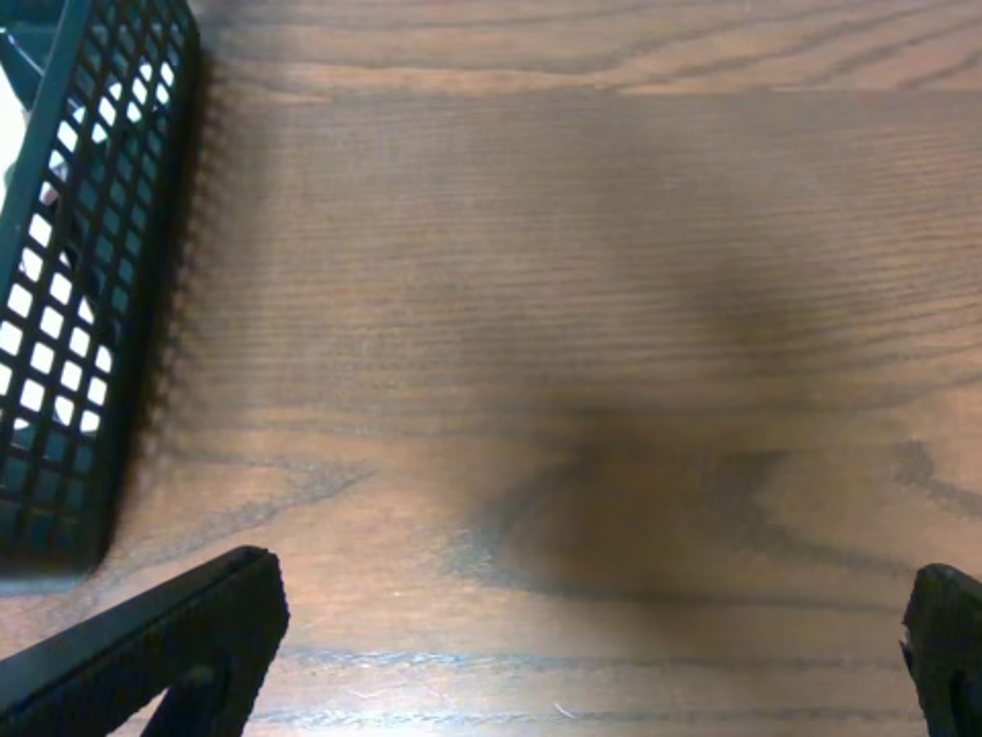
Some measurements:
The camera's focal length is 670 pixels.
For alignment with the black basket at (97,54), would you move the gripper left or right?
Left
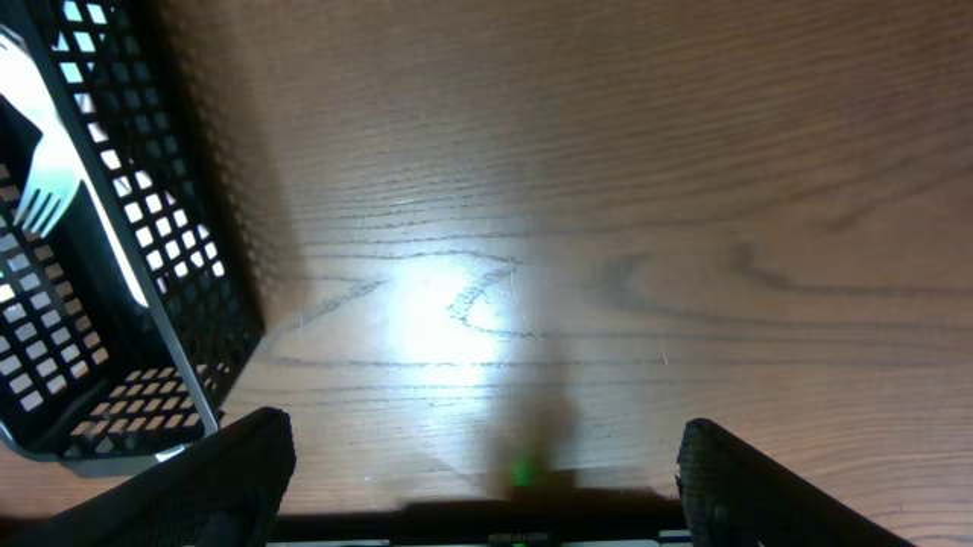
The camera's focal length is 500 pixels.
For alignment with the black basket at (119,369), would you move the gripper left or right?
Left
